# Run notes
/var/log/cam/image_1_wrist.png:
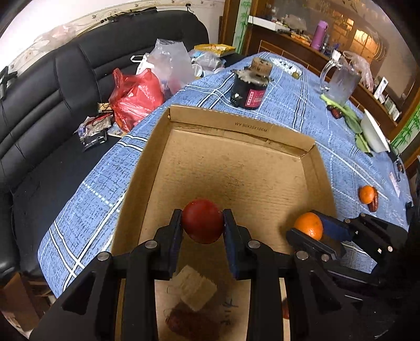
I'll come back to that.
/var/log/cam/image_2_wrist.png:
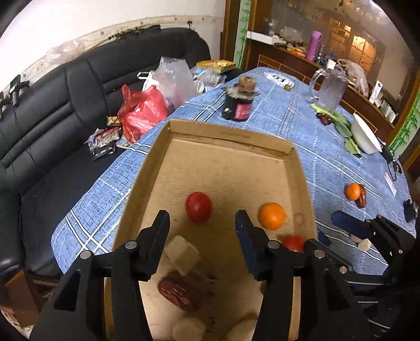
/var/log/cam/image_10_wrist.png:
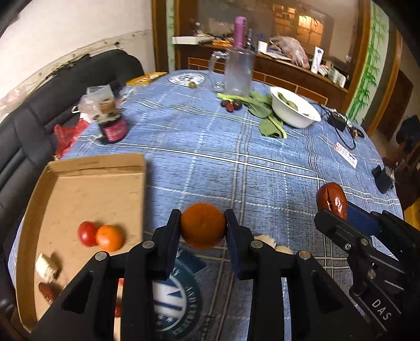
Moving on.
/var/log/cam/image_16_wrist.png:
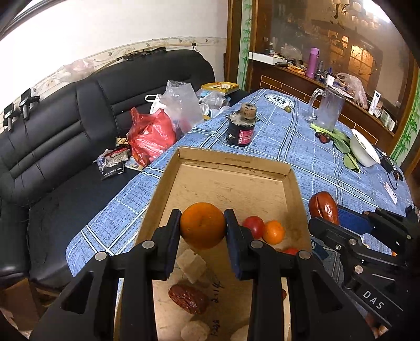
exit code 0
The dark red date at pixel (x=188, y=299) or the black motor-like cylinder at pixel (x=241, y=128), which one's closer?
The dark red date.
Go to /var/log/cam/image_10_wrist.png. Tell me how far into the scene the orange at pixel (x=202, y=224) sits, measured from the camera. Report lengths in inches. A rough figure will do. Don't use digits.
Four inches.
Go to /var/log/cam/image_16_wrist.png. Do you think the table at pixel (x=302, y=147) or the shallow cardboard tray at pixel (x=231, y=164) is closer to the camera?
The shallow cardboard tray.
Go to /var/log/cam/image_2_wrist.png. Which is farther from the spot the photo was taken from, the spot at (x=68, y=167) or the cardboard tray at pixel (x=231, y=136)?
The spot at (x=68, y=167).
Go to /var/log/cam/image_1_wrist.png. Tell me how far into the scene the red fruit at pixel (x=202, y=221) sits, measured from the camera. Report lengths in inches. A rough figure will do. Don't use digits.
Four inches.
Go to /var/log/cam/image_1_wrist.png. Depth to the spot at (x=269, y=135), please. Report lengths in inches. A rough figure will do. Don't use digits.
Seven inches.
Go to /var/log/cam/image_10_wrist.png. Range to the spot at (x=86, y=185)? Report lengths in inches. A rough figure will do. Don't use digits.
Nine inches.
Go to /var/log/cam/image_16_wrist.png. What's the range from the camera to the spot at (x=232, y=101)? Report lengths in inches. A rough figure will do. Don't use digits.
Forty-two inches.
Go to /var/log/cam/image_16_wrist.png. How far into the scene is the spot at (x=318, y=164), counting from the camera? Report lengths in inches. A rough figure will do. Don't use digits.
Twelve inches.
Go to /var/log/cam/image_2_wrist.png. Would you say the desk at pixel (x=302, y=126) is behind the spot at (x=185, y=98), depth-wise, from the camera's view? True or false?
False.
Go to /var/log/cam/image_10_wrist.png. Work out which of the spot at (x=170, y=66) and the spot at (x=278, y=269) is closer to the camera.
The spot at (x=278, y=269).
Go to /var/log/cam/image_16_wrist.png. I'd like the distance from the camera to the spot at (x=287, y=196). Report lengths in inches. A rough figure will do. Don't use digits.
Ten inches.
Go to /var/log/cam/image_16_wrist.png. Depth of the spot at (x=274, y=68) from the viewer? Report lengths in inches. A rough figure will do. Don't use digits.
Thirty-five inches.
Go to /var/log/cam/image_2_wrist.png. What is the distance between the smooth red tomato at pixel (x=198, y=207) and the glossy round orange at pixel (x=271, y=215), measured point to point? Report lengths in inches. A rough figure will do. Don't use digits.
Three inches.
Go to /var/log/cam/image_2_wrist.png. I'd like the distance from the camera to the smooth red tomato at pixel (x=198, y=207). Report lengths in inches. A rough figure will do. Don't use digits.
Six inches.
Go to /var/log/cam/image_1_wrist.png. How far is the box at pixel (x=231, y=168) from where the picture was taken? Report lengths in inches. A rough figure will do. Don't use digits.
Seven inches.
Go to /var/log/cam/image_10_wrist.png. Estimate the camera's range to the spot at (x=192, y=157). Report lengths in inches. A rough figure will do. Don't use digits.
Eleven inches.
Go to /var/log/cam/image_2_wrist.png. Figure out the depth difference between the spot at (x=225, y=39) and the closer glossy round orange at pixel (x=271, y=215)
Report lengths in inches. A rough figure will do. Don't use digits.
Thirty-four inches.
